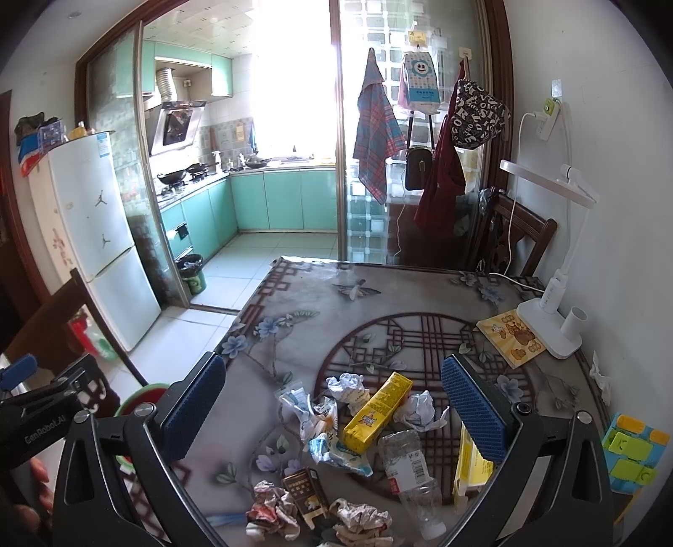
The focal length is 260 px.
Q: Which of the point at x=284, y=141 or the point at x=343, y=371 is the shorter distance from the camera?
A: the point at x=343, y=371
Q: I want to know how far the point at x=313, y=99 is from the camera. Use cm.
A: 249 cm
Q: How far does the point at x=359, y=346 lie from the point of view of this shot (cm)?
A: 51 cm
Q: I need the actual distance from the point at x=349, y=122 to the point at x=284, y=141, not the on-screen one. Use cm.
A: 213 cm
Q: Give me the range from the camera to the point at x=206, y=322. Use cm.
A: 168 cm
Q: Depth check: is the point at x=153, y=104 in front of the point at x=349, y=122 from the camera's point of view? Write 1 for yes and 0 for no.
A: 0
